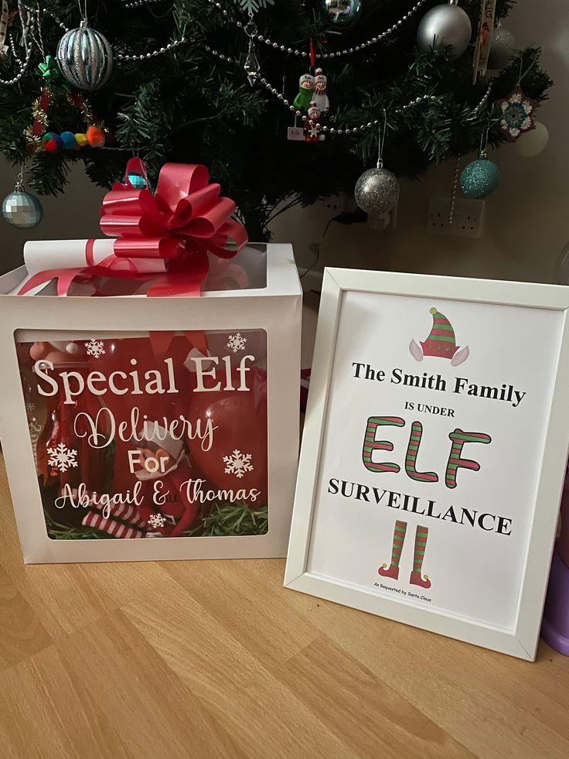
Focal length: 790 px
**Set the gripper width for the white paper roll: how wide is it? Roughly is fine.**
0.03 metres

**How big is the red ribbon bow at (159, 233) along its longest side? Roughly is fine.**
0.26 metres

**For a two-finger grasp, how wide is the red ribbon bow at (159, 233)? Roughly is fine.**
0.17 metres

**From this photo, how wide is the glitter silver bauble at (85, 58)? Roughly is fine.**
0.07 metres

